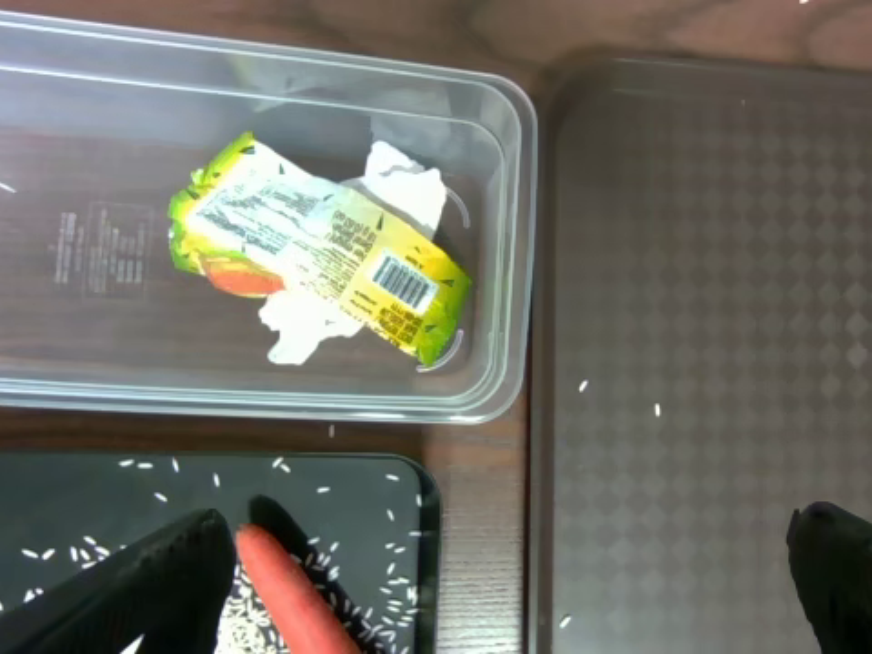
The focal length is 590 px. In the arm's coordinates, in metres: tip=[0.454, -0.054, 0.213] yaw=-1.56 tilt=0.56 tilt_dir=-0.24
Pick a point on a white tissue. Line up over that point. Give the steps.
White tissue: at (304, 317)
Going straight down, the gripper lands at: (445, 423)
Error right in the picture: about -0.070 m
Error up in the picture: about 0.053 m
Picture right, in the arm's axes = (cos(yaw), sin(yaw)) = (cos(-1.56), sin(-1.56)) = (0.011, -1.000)
Picture up, in the arm's axes = (-sin(yaw), cos(yaw)) = (1.000, 0.011)
Move = error right * picture right + error up * picture up = -0.070 * (0.011, -1.000) + 0.053 * (1.000, 0.011) = (0.052, 0.071) m
New position = tip + move = (0.454, -0.054) + (0.052, 0.071) = (0.506, 0.017) m
Distance to move = sqrt(0.052^2 + 0.071^2) = 0.088 m
Already lined up (within 0.02 m)? 0.088 >= 0.02, so no
